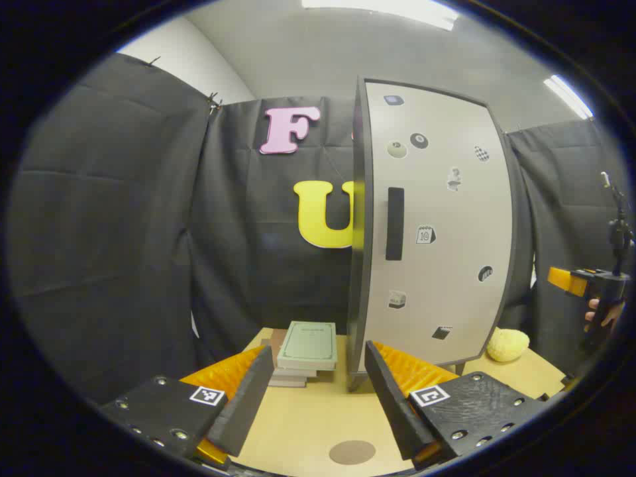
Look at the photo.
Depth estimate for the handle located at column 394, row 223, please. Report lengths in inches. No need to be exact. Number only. 13
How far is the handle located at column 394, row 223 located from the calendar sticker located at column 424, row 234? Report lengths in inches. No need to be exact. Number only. 3
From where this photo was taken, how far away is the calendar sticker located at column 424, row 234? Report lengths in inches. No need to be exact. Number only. 14
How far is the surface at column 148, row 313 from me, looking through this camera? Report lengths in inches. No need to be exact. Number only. 22
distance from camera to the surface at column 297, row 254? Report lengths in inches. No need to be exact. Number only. 34
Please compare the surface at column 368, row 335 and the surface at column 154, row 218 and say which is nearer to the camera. surface at column 368, row 335
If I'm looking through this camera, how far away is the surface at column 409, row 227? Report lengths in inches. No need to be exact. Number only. 15
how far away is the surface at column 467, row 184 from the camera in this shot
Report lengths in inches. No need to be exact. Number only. 14
